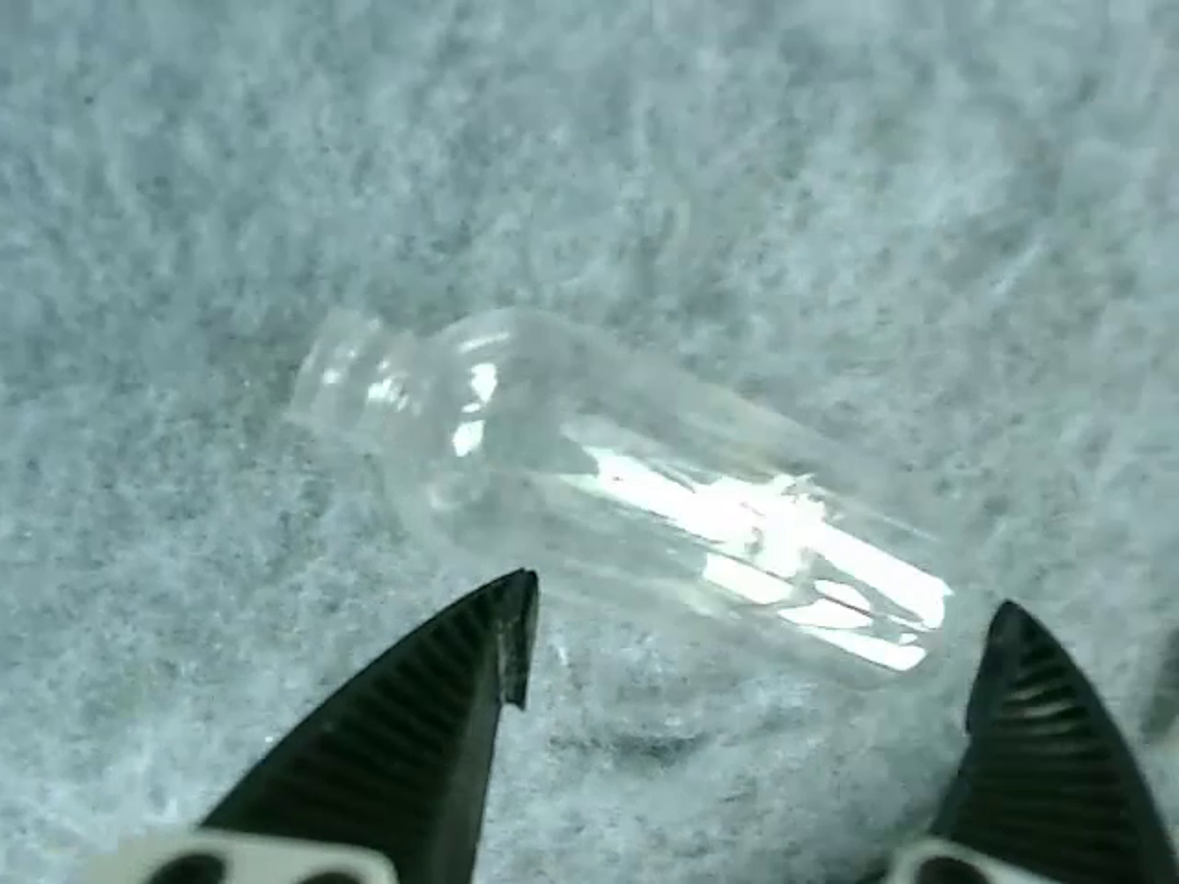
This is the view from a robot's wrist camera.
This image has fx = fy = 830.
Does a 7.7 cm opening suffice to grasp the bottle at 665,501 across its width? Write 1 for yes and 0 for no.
1

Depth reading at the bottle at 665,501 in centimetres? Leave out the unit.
16

